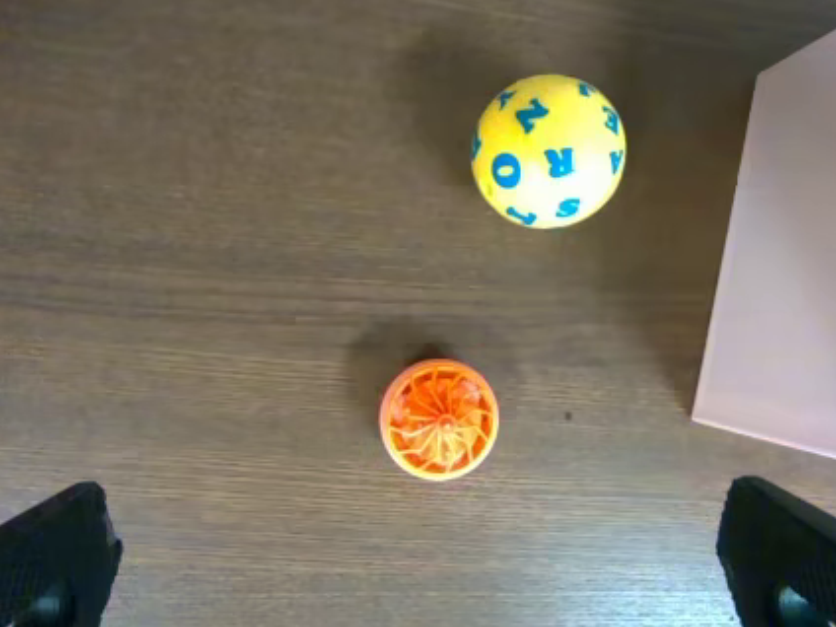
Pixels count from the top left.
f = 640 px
what's the forward distance to the yellow ball from the fingertips along the gripper's axis
[a] 35.1 cm [b] 17.9 cm
[b] 17.9 cm
how much left or right till im lined up with the yellow ball
[a] right by 4.9 cm [b] left by 4.9 cm
[a] right by 4.9 cm
Determine the vertical component, in the gripper camera image, of the yellow ball's offset from the gripper's pointing line.
up by 0.7 cm
